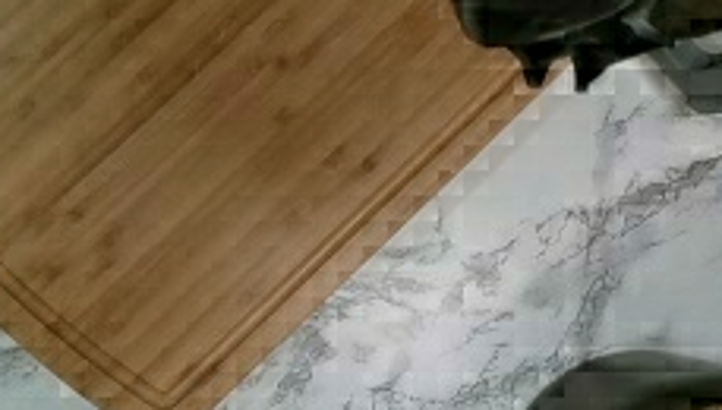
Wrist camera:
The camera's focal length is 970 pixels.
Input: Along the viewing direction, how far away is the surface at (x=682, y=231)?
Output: The surface at (x=682, y=231) sits about 21.4 inches away.
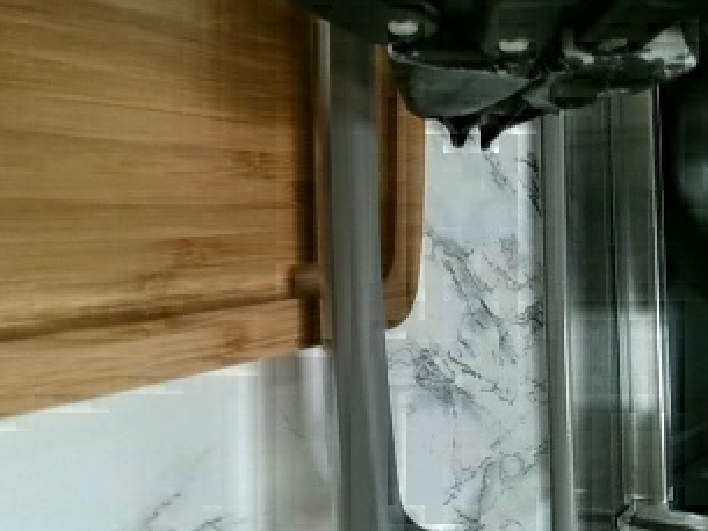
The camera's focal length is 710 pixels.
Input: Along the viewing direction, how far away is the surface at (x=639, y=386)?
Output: The surface at (x=639, y=386) sits about 12.7 inches away.
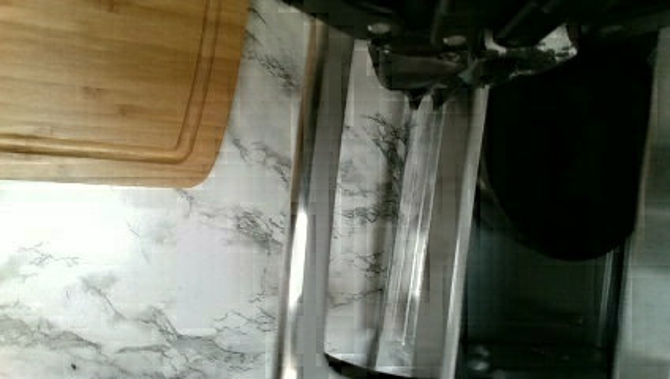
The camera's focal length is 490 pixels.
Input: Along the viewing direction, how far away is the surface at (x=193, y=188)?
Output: The surface at (x=193, y=188) sits about 12.5 inches away.
